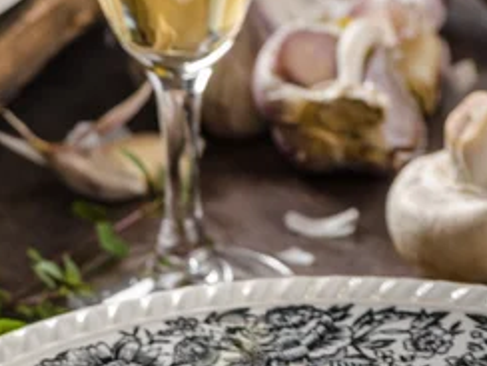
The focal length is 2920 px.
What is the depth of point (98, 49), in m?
1.150
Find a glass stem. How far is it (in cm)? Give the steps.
Location: (180, 175)
Edges: (178, 75), (186, 281)
Apparent size = √((186 − 178)² + (281 − 75)²) = 206 px
Actual size ≈ 6.9 cm
Distance = focal length × actual size ÷ apparent size = 2920 × 6.9 ÷ 206 = 97.8 cm
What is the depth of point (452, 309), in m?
0.853
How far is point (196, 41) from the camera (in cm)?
91.9
